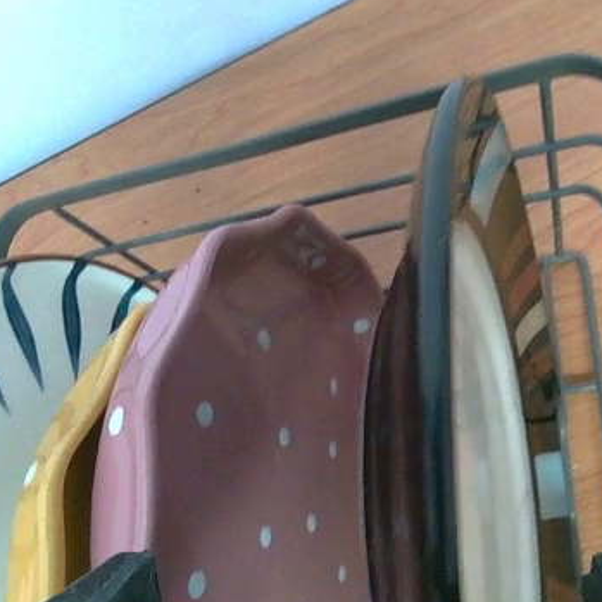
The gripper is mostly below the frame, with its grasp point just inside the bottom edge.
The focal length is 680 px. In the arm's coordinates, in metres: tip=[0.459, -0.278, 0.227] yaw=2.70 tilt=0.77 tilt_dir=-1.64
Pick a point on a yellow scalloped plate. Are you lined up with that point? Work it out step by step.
Yellow scalloped plate: at (50, 559)
Going straight down, the gripper lands at: (538, 553)
Gap right in the picture ≈ -0.081 m
Gap up in the picture ≈ 0.003 m
Picture right, in the arm's axes = (cos(yaw), sin(yaw)) = (cos(2.70), sin(2.70)) = (-0.904, 0.427)
Picture up, in the arm's axes = (-sin(yaw), cos(yaw)) = (-0.427, -0.904)
Move = gap right * picture right + gap up * picture up = -0.081 * (-0.904, 0.427) + 0.003 * (-0.427, -0.904) = (0.072, -0.037) m
Target = tip + move = (0.459, -0.278) + (0.072, -0.037) = (0.531, -0.315) m
Length of the move = sqrt(0.072^2 + (-0.037)^2) = 0.081 m
Lined up (within 0.02 m)? 0.081 >= 0.02, so no
